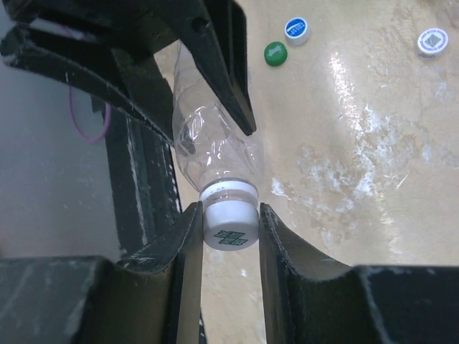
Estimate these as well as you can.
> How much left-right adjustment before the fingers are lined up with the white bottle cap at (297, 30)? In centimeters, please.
8.0 centimeters right or so.
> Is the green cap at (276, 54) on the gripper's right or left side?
My answer: right.
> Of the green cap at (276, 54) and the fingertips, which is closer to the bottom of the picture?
The fingertips are closer to the bottom edge than the green cap at (276, 54).
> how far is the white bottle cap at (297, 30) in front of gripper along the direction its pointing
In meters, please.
0.289 meters more.
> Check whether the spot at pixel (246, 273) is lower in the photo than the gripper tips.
Yes.
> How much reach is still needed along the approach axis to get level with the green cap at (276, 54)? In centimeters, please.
27.3 centimeters along the approach axis.
